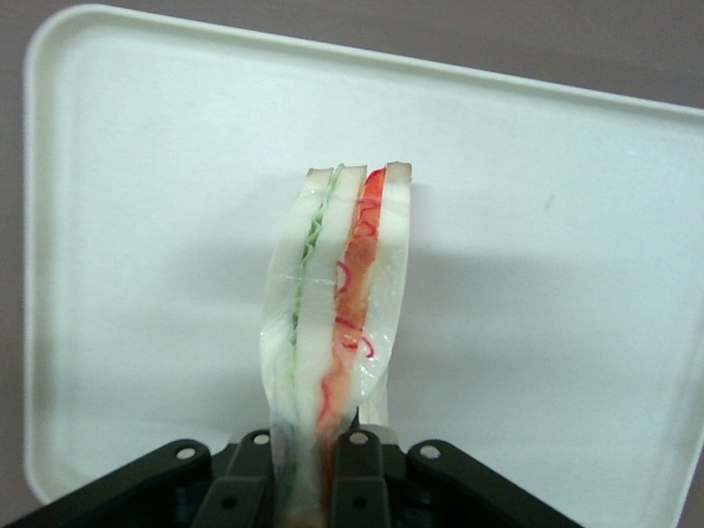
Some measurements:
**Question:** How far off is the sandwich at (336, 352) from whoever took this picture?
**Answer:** It's about 12.9 centimeters away.

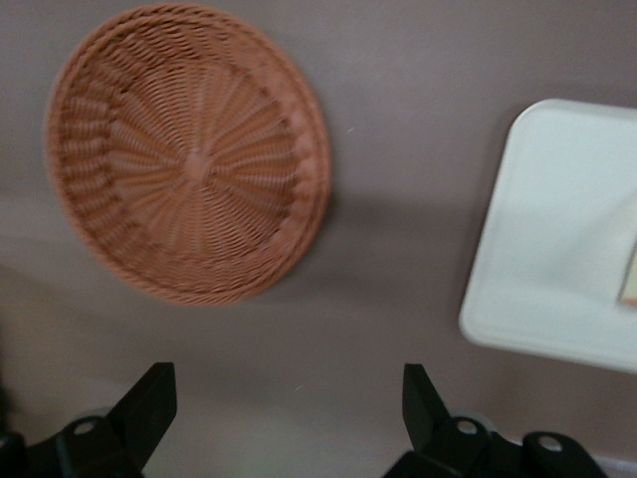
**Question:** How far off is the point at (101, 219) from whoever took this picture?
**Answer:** It's about 43.4 centimeters away.

